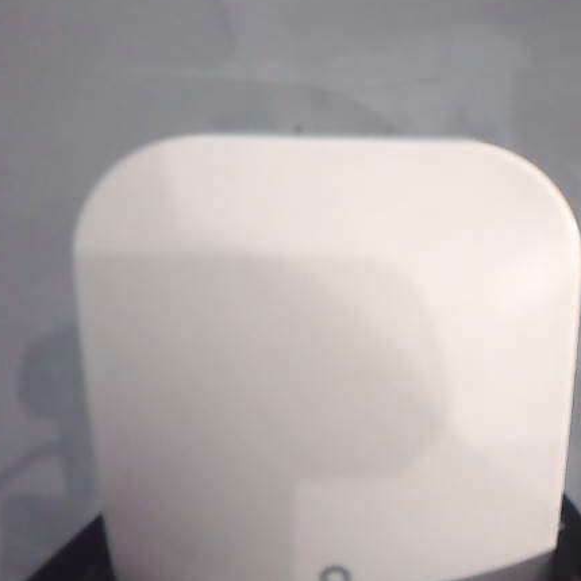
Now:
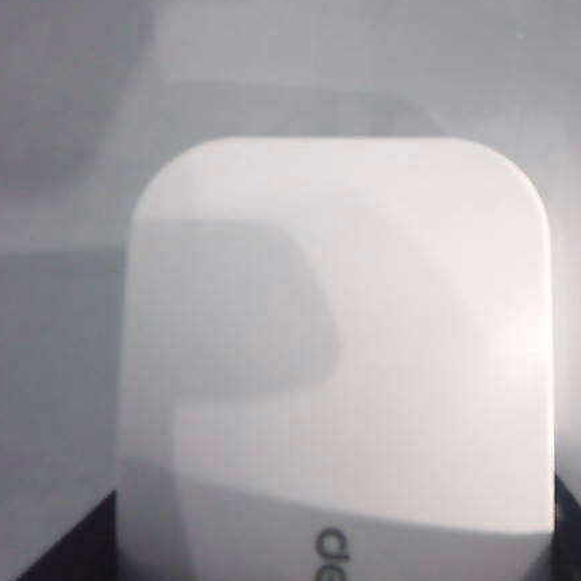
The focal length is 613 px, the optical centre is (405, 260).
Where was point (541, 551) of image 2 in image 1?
moved
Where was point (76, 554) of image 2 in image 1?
on the gripper
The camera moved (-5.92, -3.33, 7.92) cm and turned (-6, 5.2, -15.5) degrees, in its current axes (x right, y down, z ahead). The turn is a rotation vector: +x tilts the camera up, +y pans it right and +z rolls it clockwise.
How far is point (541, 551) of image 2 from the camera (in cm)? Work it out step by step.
In image 1: it moved, so can't triangulate
Depth by eye ~ 8.2 cm
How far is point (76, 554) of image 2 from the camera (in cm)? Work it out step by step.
In image 1: it moves with the camera, so can't triangulate
Depth by eye ~ 7.8 cm
